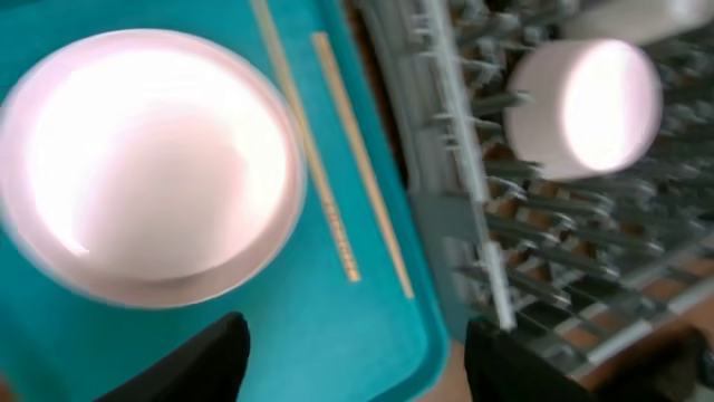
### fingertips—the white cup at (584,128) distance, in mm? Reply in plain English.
The gap between the jaw tips and the white cup at (584,128) is about 249 mm.

